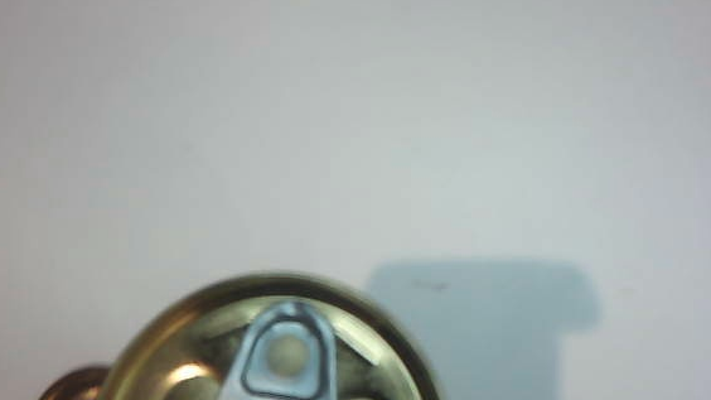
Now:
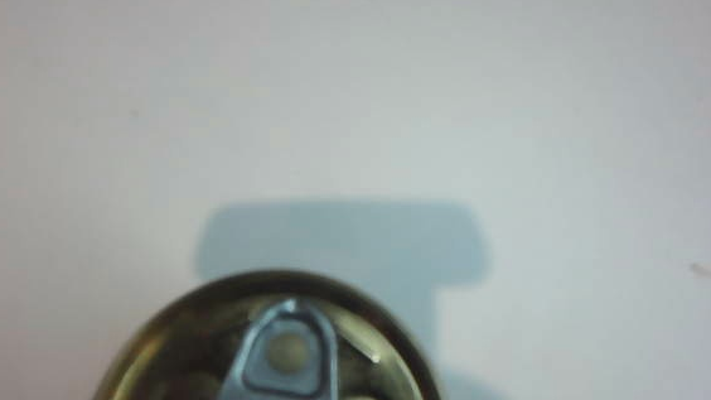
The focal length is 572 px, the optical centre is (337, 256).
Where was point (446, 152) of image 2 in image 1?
[253, 245]
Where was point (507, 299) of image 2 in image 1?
hidden
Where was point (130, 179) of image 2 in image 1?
[61, 310]
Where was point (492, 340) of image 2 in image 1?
hidden
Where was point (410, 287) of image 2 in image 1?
hidden
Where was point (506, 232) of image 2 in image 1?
hidden
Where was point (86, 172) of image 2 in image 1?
[35, 311]
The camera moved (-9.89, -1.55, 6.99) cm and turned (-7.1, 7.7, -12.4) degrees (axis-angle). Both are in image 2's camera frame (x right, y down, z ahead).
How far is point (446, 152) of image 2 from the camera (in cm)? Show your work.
Match in image 1: (253, 245)
Lens distortion: small
Corrected for the turn = (253, 245) rotated by (7.1, -7.7, 12.4) degrees = (184, 145)
Parallax in x = 184 - 446 = -262 px
Pixels from centre = 184 - 337 = -153 px
Depth = (focal length · move right - pixels from centre · move ahead) / parallax = (572 · (-9.89) - (-153) · 6.99) / (-262) = (-5657.08 - (-1069.47)) / (-262) = -4587.61 / (-262) = 17.5 cm
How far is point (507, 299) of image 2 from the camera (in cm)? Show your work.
Match in image 1: hidden, so can't triangulate
Depth by eye ≈ 16.2 cm
